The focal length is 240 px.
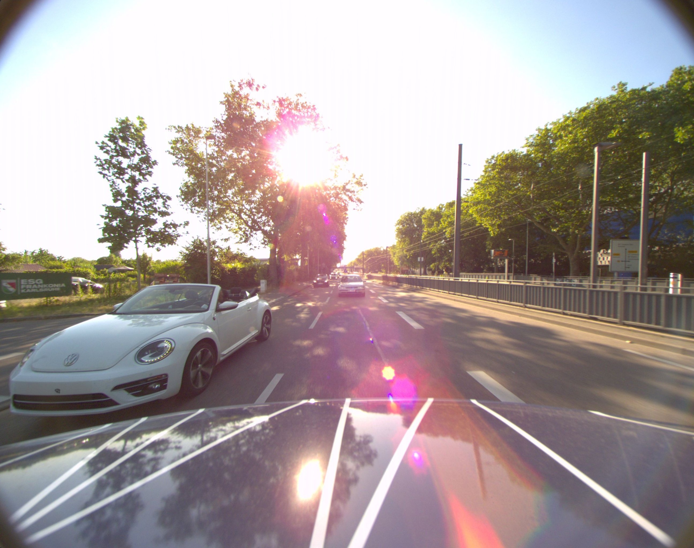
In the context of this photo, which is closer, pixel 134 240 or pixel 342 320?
pixel 342 320

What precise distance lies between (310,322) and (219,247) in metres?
17.7

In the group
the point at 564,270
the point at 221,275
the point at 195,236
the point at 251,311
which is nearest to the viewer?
the point at 251,311

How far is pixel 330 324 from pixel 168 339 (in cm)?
530

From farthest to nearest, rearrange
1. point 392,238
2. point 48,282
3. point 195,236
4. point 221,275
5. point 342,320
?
point 392,238
point 221,275
point 195,236
point 48,282
point 342,320

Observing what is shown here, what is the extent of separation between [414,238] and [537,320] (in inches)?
2622

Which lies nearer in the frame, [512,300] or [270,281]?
[512,300]

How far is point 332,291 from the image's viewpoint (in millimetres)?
21075

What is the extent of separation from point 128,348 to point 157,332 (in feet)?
1.26

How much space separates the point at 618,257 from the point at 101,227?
3924 cm

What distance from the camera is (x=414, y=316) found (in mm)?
8903

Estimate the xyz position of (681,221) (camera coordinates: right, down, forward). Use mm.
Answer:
(45589, -7609, 33322)

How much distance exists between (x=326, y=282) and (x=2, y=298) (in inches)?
813

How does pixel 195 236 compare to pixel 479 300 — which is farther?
pixel 195 236

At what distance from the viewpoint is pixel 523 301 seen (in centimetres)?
857

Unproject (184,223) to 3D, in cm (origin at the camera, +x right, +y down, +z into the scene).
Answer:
(-817, -267, 1212)

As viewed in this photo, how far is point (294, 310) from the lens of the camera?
36.3 ft

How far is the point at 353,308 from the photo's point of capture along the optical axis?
11115 mm

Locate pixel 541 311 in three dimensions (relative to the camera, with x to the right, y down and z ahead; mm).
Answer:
(6193, 1120, 7803)

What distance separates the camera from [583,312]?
6518 mm

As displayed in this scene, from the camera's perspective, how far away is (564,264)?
44.7 metres

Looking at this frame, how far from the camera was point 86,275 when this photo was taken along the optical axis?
3472cm

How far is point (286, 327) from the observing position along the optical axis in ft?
24.7
